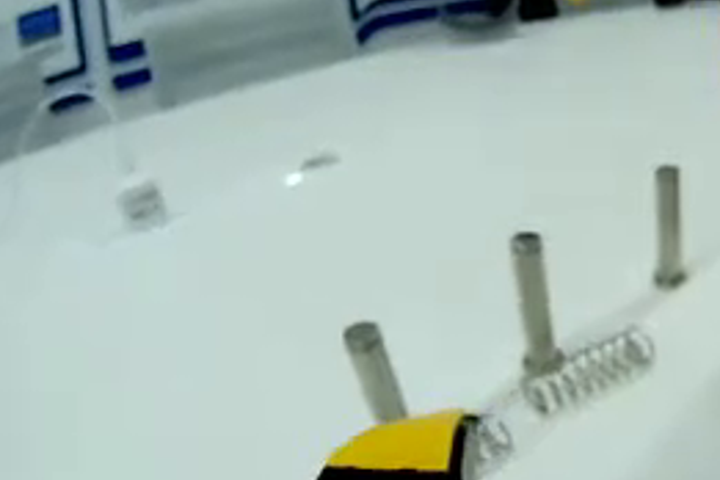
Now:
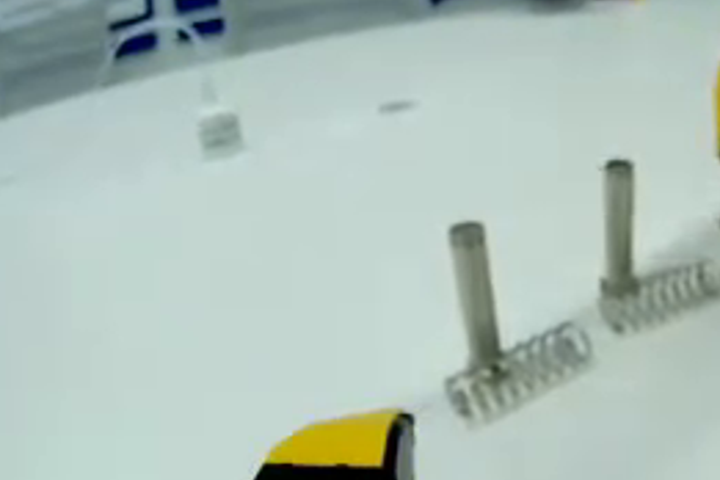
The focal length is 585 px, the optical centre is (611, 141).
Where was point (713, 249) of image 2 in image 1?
[647, 313]
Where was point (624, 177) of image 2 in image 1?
[539, 246]
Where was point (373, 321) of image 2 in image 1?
[298, 409]
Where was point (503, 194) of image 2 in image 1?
[427, 254]
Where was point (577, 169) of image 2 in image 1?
[504, 219]
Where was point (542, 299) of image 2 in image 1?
[468, 374]
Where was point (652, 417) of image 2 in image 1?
out of view
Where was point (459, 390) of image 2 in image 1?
out of view
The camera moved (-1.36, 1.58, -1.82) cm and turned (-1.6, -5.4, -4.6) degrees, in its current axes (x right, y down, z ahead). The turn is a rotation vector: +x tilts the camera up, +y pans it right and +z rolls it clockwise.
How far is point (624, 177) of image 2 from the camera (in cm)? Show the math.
In image 1: (539, 246)
Lens distortion: small
With the camera's turn undone = (539, 246) rotated by (1.6, 5.4, 4.6) degrees = (587, 225)
Disparity in y = 225 − 177 = 48 px
Pixels from centre = 225 − 141 = 84 px
Depth = (focal length × move down − pixels from centre × move ahead) ÷ disparity = (585 × 1.58 − 84 × (-1.82)) ÷ 48 = (924.3 − (-152.88)) ÷ 48 = 1077.18 ÷ 48 = 22.4 cm
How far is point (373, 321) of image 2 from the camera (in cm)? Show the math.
In image 1: (298, 409)
Lens distortion: too large to triangulate
Depth by eye ≈ 21.9 cm
